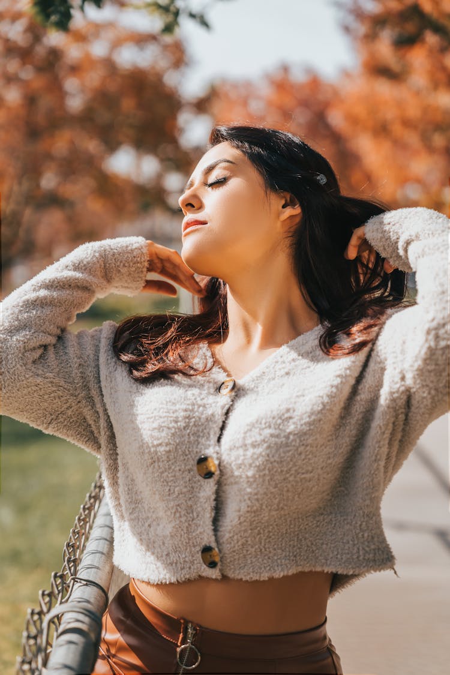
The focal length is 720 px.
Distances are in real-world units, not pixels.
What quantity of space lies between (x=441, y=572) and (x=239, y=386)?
255 cm

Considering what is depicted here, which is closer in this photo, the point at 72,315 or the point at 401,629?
the point at 72,315

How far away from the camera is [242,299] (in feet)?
7.30

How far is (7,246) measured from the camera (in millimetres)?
13086

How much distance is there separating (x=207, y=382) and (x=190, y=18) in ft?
6.67

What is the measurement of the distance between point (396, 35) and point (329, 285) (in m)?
7.71

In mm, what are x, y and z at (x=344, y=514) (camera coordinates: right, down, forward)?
(312, 461, 1869)

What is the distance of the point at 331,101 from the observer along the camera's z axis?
19.0m

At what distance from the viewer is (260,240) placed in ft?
7.02

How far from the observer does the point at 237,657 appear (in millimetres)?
1774

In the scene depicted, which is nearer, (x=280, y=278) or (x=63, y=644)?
(x=63, y=644)

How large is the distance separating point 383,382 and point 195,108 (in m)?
13.6

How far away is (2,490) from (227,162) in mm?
5954

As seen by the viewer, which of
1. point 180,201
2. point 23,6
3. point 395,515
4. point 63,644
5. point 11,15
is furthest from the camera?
point 11,15

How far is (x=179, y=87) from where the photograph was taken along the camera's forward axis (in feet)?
45.7

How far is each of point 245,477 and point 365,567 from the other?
38cm

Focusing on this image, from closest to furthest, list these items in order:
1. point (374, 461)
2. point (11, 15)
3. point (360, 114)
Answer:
point (374, 461) < point (11, 15) < point (360, 114)

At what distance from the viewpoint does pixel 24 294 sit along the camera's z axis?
219 centimetres

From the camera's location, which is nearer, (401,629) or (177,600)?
(177,600)

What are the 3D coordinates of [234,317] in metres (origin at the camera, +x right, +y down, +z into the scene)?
(0.03, -0.06, 2.27)

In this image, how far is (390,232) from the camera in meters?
2.09

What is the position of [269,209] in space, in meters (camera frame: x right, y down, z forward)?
(0.13, -0.39, 2.18)

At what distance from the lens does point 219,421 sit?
1.91m
